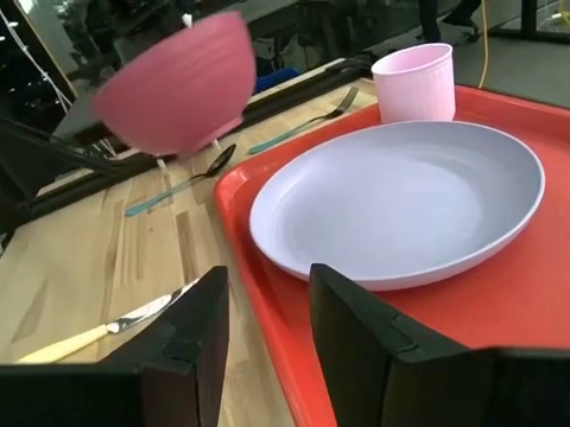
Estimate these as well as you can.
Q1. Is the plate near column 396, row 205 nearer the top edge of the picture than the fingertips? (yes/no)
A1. yes

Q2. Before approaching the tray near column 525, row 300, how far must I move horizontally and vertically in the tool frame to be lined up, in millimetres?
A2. right 187 mm, down 88 mm

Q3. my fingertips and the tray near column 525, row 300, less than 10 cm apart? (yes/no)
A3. no

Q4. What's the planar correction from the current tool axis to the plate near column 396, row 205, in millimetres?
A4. right 152 mm, down 69 mm

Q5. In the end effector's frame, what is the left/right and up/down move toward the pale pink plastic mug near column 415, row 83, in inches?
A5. right 7.6 in, up 1.6 in

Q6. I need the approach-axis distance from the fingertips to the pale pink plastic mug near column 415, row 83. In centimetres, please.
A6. about 35.3 cm

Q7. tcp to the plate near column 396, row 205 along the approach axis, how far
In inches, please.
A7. about 10.3 in

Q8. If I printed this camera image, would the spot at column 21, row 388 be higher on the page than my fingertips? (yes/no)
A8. no

